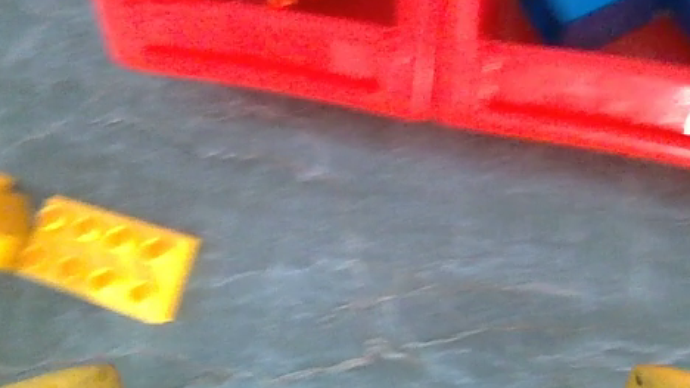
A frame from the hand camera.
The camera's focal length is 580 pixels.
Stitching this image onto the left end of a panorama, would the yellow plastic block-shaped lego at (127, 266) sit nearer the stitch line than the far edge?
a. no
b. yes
a.
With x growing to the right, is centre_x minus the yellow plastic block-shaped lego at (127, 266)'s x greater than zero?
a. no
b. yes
b.
